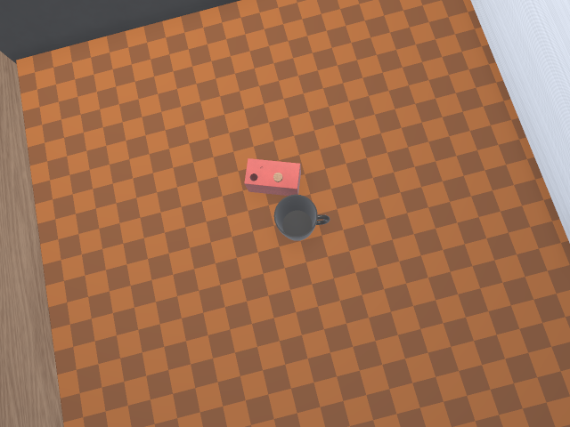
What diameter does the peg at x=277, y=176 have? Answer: 20 millimetres
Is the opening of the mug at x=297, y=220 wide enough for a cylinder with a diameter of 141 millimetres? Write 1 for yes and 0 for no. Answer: 0
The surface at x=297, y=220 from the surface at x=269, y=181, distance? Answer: 118 millimetres
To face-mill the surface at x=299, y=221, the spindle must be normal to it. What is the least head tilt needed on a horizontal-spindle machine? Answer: 90°
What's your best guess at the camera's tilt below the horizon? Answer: 78°
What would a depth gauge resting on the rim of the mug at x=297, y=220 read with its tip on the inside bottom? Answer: 109 millimetres
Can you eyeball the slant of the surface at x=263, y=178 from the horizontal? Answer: 0°
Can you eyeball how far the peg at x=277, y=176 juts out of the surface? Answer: 7 millimetres
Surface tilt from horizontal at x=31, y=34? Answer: 90°
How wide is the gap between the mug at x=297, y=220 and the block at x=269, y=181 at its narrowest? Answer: 24 millimetres
